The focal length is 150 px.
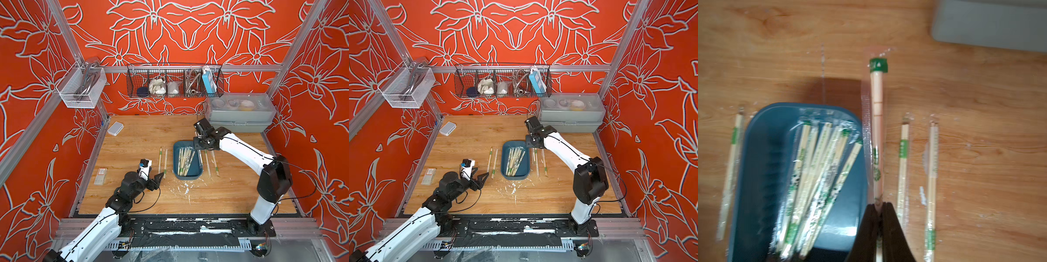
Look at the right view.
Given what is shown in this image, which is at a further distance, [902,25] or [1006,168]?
[902,25]

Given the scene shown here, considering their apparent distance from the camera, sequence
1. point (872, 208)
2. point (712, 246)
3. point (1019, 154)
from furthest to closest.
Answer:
1. point (712, 246)
2. point (1019, 154)
3. point (872, 208)

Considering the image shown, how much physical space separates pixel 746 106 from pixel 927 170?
335mm

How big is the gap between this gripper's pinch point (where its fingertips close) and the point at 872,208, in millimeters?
12

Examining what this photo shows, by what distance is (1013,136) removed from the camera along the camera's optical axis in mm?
216

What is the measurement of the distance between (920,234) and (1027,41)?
302 millimetres

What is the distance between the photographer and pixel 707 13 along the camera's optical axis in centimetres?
29.6

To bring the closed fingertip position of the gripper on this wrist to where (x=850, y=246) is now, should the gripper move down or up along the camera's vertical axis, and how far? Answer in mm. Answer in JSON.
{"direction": "down", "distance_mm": 123}

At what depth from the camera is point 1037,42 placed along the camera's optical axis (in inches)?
7.46

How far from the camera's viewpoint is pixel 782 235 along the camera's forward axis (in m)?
0.24

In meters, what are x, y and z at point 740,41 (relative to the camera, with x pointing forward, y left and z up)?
(0.285, 0.248, 0.157)

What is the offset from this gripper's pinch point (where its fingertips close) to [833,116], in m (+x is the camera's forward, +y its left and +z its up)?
(0.123, 0.063, 0.069)

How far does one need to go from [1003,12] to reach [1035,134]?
6.92 inches

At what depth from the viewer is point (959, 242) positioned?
0.728 ft

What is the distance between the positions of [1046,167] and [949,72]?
198 millimetres

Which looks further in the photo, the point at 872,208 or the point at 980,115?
the point at 980,115

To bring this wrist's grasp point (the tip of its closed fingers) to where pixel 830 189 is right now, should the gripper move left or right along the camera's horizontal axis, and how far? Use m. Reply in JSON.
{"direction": "left", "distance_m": 0.073}

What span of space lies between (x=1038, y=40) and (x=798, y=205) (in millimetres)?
412

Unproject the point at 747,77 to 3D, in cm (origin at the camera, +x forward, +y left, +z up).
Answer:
(27.9, 22.9, 9.2)

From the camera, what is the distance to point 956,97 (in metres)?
0.23

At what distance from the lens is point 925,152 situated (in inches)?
9.12

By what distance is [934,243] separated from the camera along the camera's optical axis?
0.23m

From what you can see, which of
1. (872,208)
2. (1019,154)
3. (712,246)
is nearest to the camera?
(872,208)

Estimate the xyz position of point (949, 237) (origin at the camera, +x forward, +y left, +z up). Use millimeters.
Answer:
(224, -119, -154)

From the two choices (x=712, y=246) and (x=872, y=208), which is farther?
(x=712, y=246)

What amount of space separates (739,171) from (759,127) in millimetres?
57

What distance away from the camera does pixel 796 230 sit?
9.43 inches
